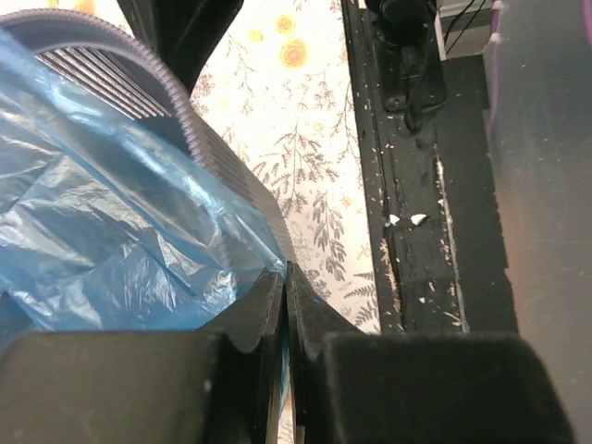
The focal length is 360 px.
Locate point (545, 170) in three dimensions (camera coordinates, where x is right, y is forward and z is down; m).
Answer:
(0.282, 0.393, -0.060)

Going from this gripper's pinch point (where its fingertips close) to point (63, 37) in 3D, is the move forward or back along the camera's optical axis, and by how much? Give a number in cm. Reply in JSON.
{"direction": "forward", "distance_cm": 2.0}

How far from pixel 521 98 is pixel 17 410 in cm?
49.2

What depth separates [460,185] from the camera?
0.407m

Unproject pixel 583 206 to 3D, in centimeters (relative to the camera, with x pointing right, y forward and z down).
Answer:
(31.7, 38.6, -2.0)

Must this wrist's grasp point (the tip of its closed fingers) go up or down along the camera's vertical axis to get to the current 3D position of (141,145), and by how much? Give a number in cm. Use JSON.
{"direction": "up", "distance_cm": 4.9}

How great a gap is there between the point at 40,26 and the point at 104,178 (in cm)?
7.9

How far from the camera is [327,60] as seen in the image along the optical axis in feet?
1.436

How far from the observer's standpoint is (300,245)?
43.2 centimetres

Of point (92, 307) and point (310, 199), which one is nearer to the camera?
point (92, 307)

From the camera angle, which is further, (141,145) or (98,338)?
(141,145)

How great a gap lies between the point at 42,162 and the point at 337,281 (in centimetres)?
32.4

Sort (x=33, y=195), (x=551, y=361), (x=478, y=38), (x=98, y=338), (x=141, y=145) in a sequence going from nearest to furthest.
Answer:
(x=98, y=338) → (x=141, y=145) → (x=33, y=195) → (x=551, y=361) → (x=478, y=38)

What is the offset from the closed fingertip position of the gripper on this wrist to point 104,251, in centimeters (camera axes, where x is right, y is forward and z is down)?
(-8.4, 1.7, -0.6)

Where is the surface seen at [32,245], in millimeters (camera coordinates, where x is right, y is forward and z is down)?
(-118, 165, 9)

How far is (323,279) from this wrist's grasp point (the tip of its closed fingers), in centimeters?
28.4

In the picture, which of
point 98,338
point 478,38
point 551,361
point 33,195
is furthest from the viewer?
point 478,38

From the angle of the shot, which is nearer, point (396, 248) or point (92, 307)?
point (92, 307)

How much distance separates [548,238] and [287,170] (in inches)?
11.77

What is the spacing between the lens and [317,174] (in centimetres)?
43.3

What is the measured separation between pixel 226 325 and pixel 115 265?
0.354 ft

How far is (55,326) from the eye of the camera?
167 millimetres

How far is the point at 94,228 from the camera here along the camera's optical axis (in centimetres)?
16.6

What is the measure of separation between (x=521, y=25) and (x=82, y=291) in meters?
0.500

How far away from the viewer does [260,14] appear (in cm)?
45.4

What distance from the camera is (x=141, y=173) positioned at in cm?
15.2

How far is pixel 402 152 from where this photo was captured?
422 millimetres
